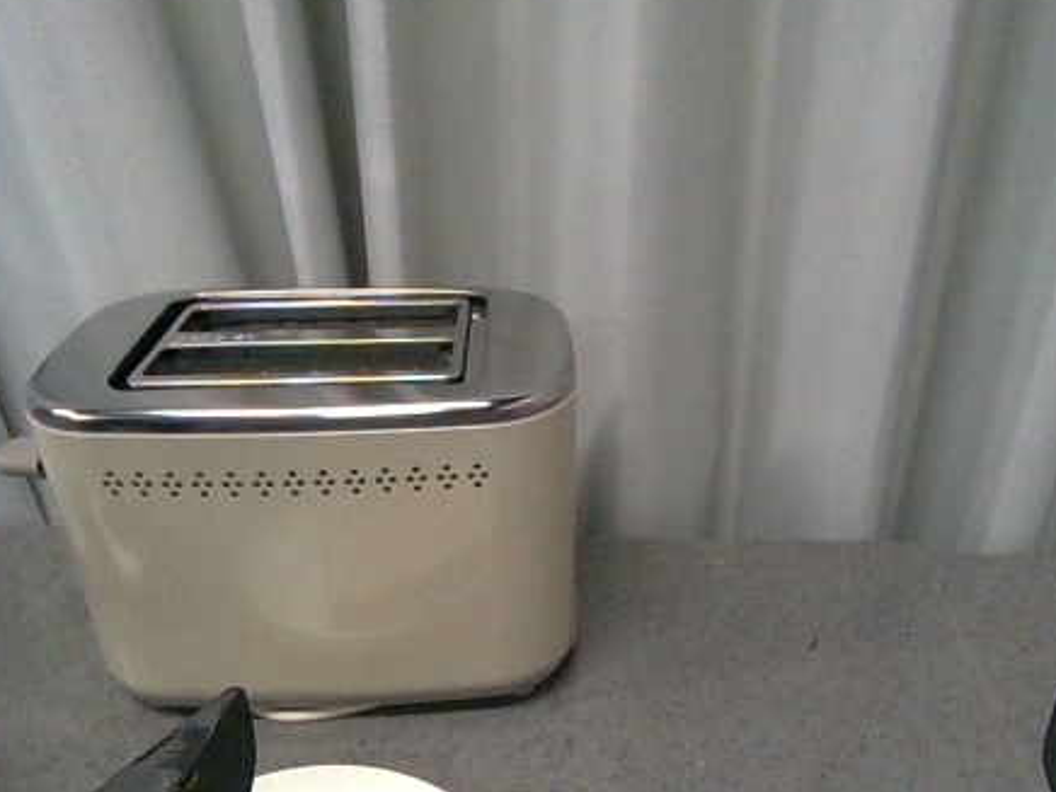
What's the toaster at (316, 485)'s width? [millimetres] Around 236 mm across.
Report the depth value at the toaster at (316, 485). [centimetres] It's roughly 42.0 cm from the lens.
